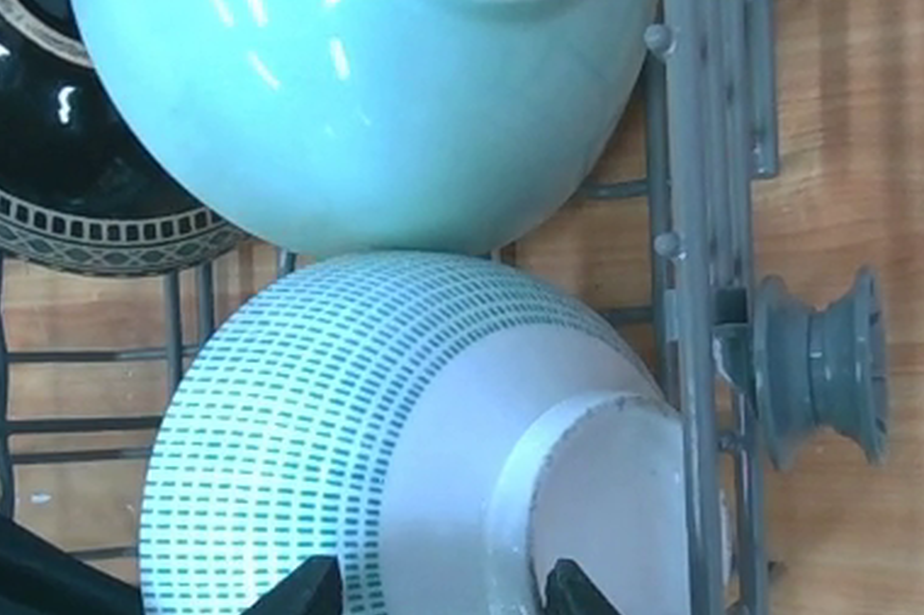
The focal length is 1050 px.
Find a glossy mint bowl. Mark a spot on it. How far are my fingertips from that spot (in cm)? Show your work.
Where the fingertips would meet: pixel (439, 581), depth: about 14.9 cm
Glossy mint bowl: pixel (365, 25), depth: about 16.5 cm
Ahead = object depth - fingertip depth = 16.5 - 14.9 = 1.6 cm
Right of the fingertips: about -1.2 cm
Down from the fingertips: about -8.6 cm
Straight-line distance = sqrt(ahead^2 + right^2 + down^2) = sqrt(1.6^2 + (-1.2)^2 + (-8.6)^2) = 8.8 cm
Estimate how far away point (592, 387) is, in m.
0.183
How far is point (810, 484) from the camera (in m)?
0.228
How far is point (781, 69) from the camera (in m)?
0.228
